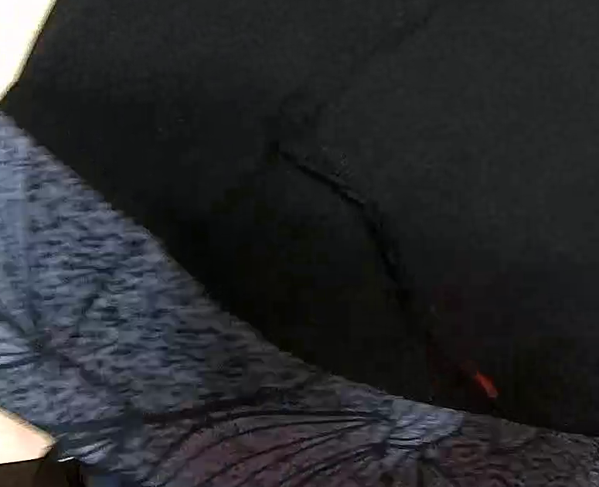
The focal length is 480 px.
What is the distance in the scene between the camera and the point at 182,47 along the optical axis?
104 mm

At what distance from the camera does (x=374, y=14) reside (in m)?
0.111

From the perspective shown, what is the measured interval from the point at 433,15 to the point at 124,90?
0.270ft

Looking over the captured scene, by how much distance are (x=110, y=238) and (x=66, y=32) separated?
0.053 meters

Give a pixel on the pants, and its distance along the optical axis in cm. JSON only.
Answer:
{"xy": [442, 70], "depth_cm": 11.5}

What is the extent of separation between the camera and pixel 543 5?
12.1 cm

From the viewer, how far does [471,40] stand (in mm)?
116

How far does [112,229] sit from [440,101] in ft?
0.282

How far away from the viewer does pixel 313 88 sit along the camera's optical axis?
0.359 ft

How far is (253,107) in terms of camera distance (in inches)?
4.22

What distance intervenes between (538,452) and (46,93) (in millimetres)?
164

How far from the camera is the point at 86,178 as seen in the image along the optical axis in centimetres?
10.1

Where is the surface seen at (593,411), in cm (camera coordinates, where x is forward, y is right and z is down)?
(12.3, 9.0, 5.6)

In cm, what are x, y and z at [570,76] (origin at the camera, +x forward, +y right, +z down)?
(12.3, 8.2, -5.1)

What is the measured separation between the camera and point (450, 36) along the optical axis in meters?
0.115
